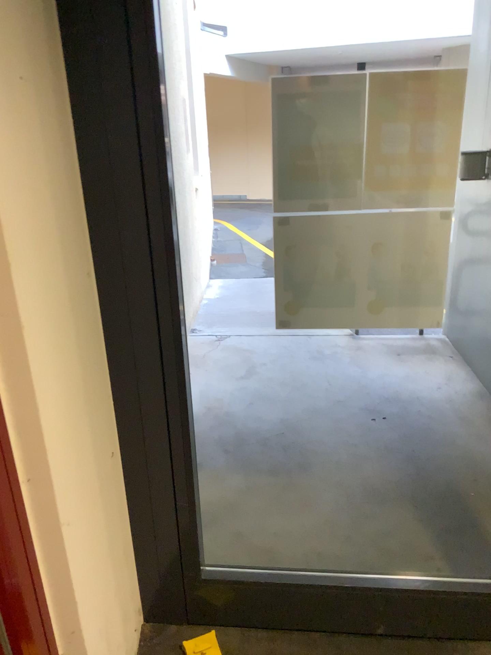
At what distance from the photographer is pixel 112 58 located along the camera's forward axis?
1.17 metres

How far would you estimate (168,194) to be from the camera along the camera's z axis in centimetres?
129

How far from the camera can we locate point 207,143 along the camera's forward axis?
354 centimetres

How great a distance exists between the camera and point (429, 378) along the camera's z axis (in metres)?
3.28

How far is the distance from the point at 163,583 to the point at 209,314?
2.34 metres

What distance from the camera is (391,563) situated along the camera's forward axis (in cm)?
199

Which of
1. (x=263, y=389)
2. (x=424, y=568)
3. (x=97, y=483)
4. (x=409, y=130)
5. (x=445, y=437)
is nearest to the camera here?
(x=409, y=130)

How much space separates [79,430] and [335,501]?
1.41 meters

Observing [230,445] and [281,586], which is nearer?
[281,586]

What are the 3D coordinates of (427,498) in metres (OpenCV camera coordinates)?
(0.76, 0.75, 2.27)

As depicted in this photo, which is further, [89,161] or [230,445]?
[230,445]

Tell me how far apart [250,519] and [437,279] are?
132cm

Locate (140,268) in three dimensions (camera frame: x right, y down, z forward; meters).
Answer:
(-0.26, -0.13, 1.34)

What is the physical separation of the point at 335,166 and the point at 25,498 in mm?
972

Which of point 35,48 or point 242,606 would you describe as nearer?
point 35,48

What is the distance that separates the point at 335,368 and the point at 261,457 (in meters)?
1.02

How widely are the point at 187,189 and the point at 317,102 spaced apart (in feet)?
8.22

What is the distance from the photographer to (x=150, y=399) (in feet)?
4.80

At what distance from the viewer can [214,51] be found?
3.27m

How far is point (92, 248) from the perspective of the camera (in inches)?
52.6

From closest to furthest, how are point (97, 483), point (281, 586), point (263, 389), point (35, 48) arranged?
point (35, 48) < point (97, 483) < point (281, 586) < point (263, 389)

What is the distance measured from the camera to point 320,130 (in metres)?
1.25

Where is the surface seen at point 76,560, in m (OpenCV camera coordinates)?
(-0.35, 0.49, 1.12)
